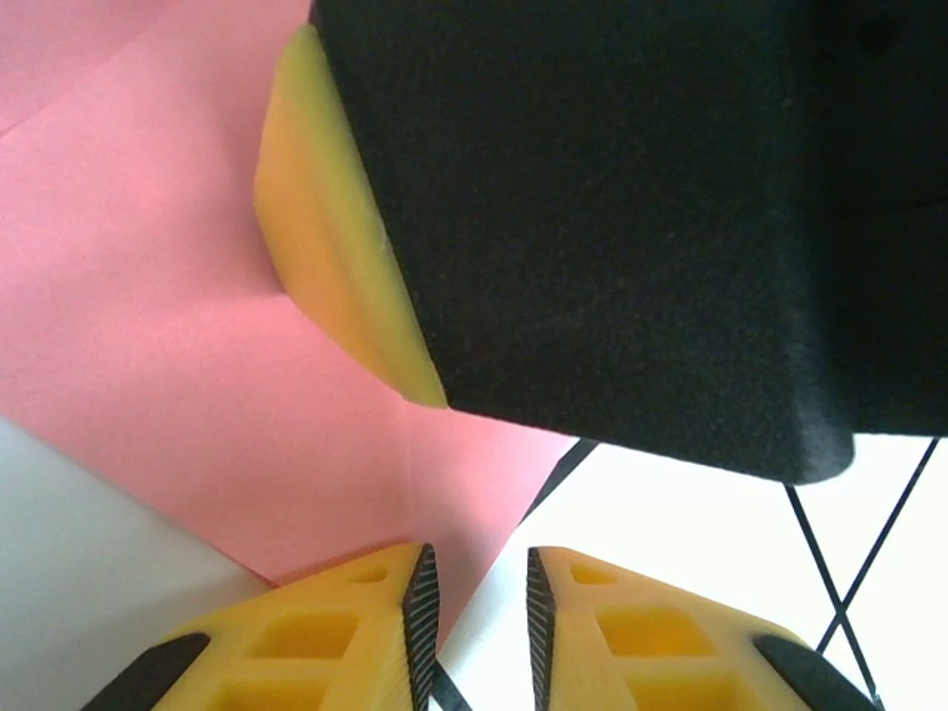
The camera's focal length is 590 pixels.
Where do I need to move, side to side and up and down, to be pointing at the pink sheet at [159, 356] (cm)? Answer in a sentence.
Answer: Along its own axes, the gripper should go toward the pink sheet by 4.2 centimetres to the left and 3.9 centimetres up.
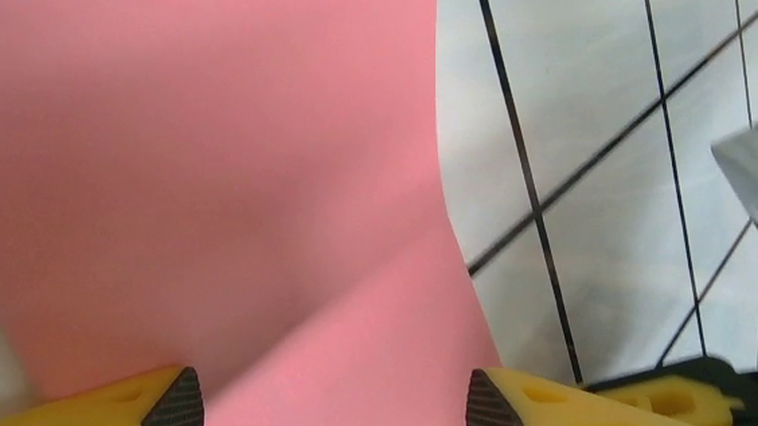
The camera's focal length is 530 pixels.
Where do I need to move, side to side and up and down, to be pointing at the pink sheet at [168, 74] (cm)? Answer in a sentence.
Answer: Along its own axes, the gripper should go toward the pink sheet by 2.9 centimetres to the left and 5.0 centimetres up.
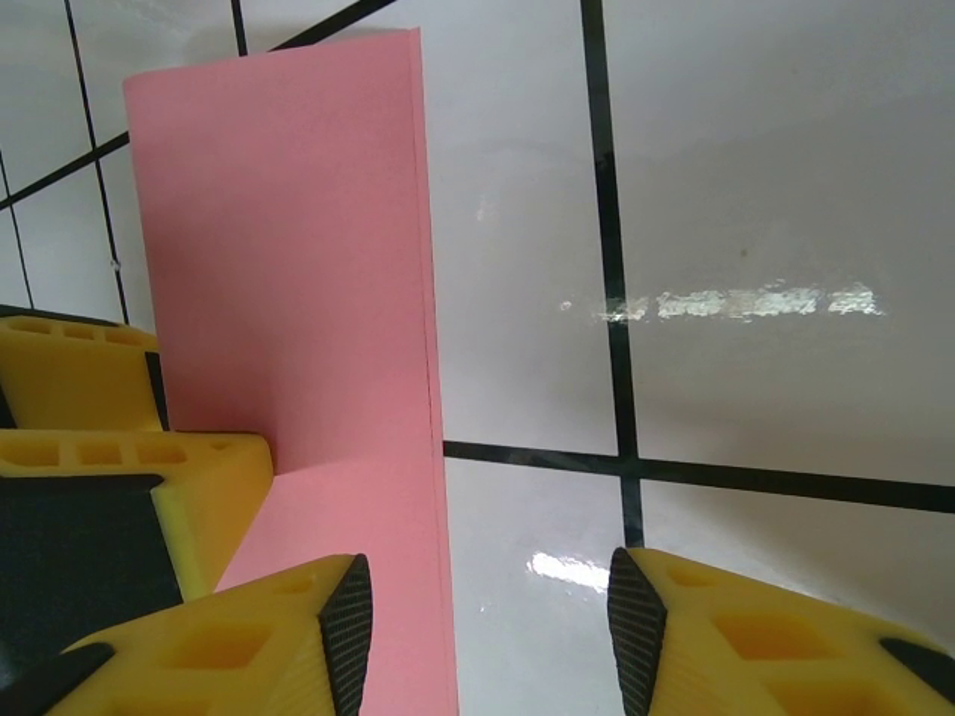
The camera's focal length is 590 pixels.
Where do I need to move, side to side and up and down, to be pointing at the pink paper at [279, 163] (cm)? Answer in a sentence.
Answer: Along its own axes, the gripper should go toward the pink paper by 5.3 centimetres to the left and 5.1 centimetres up.
